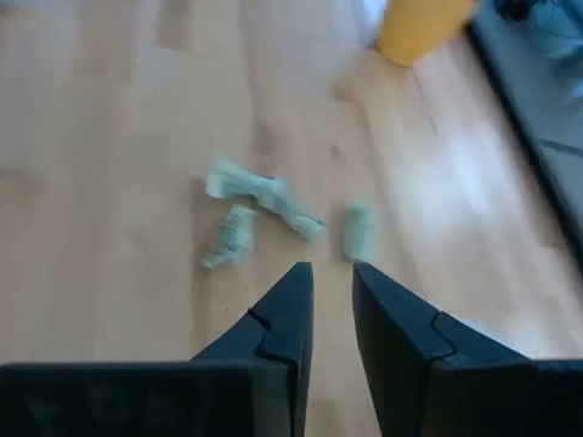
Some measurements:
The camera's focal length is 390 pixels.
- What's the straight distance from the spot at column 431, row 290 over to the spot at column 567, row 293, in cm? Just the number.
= 17.8
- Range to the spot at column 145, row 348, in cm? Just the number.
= 22.2
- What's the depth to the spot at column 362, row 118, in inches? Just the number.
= 15.4
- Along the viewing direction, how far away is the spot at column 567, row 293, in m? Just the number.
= 0.388
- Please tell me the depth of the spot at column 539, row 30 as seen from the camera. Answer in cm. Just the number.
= 317.8
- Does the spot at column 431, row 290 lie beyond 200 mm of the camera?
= yes
